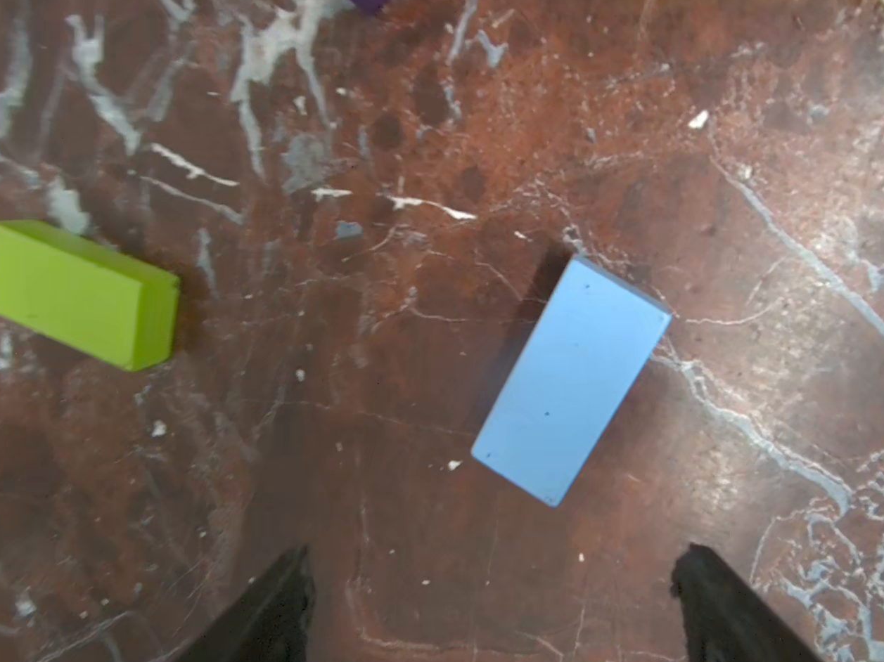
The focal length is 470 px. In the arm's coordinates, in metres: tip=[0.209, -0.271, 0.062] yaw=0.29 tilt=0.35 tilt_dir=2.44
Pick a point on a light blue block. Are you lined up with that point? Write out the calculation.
Light blue block: at (573, 381)
Spot straight below the gripper: (524, 469)
Gap right in the image ~ 0.013 m
Gap up in the image ~ 0.025 m
Image right, in the arm's axes = (cos(yaw), sin(yaw)) = (cos(0.29), sin(0.29)) = (0.958, 0.286)
Image up, in the arm's axes = (-sin(yaw), cos(yaw)) = (-0.286, 0.958)
Move = gap right * image right + gap up * image up = 0.013 * (0.958, 0.286) + 0.025 * (-0.286, 0.958) = (0.005, 0.028) m
Target = tip + move = (0.209, -0.271) + (0.005, 0.028) = (0.214, -0.243) m
Distance to move = sqrt(0.005**2 + 0.028**2) = 0.028 m
Lined up (within 0.02 m)? 0.028 >= 0.02, so no
